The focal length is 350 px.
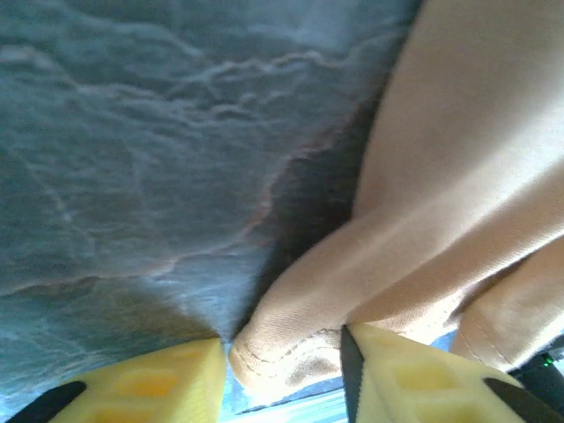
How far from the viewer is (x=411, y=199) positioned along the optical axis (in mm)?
58

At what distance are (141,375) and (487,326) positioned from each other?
110mm

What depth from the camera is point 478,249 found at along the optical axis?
7.6 cm

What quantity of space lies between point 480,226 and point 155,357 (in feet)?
0.242

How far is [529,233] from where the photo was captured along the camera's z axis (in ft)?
0.239

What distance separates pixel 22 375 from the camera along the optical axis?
0.237ft

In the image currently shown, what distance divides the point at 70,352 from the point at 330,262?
0.188 ft

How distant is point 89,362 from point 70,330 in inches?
0.65

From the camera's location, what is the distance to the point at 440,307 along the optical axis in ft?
0.332

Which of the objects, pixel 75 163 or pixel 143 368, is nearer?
pixel 75 163

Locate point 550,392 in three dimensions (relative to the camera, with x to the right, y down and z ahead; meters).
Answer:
(0.256, 0.169, 0.324)

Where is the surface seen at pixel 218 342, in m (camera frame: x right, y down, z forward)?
(-0.015, 0.032, 0.086)

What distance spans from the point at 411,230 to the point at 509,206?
2.2cm

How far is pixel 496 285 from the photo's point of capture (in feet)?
0.360

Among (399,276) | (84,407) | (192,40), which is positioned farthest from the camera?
(399,276)

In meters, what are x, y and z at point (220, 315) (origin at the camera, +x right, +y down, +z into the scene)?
(-0.013, 0.024, 0.081)

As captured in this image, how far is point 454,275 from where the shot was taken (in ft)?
0.264

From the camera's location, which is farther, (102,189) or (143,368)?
(143,368)

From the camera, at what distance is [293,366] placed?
0.314 feet

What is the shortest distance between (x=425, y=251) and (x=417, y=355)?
0.021 m

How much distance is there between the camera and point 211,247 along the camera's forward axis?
0.060 metres

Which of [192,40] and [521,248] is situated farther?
[521,248]

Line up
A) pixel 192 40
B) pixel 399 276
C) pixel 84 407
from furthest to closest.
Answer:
pixel 399 276, pixel 84 407, pixel 192 40
